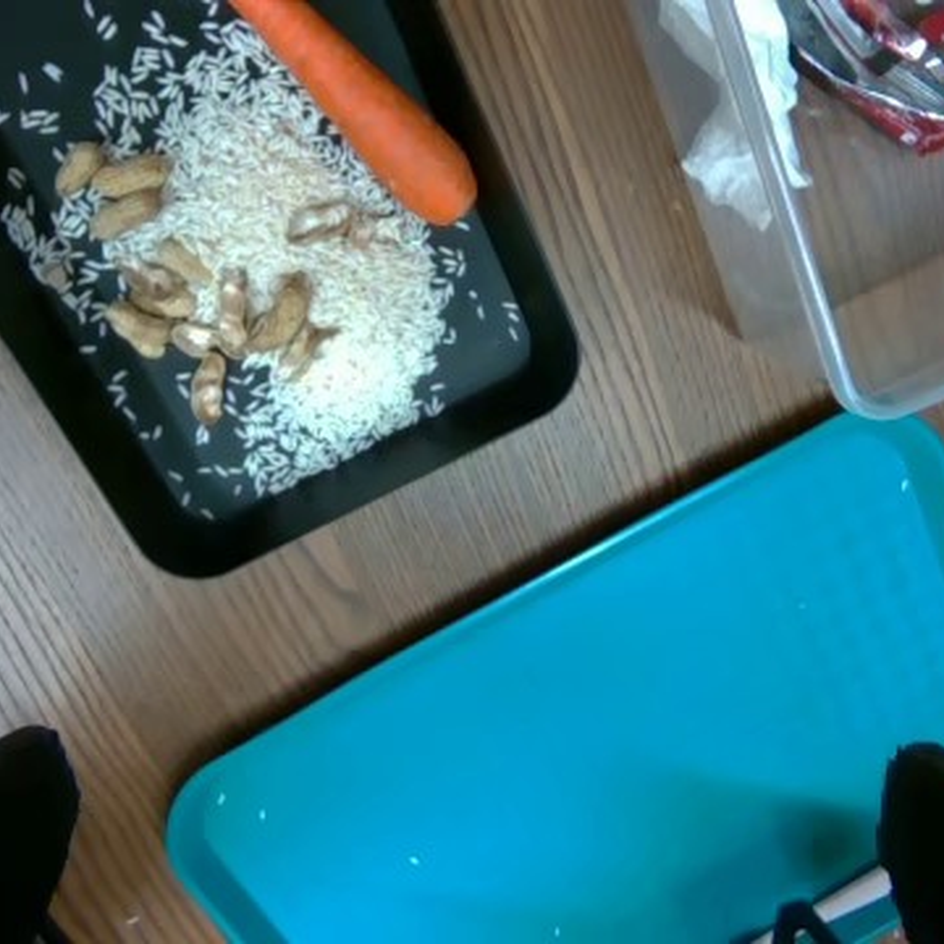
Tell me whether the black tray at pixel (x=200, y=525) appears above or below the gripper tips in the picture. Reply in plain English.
In the picture, the black tray at pixel (x=200, y=525) is above the gripper tips.

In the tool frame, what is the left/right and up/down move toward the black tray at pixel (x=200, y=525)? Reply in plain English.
Move the gripper 118mm to the left and 105mm down.

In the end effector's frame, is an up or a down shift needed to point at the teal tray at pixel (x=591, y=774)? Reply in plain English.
In the gripper's frame, the vertical direction toward the teal tray at pixel (x=591, y=774) is down.

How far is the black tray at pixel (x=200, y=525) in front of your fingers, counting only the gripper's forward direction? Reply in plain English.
That'd be 242mm.

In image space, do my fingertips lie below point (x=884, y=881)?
No.

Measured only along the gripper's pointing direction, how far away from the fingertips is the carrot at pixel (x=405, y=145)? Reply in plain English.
About 260mm along the axis.

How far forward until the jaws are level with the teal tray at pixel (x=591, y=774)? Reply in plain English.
Around 250mm to go.

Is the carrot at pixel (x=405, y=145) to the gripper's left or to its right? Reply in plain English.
The carrot at pixel (x=405, y=145)? left.

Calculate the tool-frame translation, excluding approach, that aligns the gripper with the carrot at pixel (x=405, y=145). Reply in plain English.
Aligning the claw with the carrot at pixel (x=405, y=145) in gripper coordinates takes 28mm to the left and 44mm up.

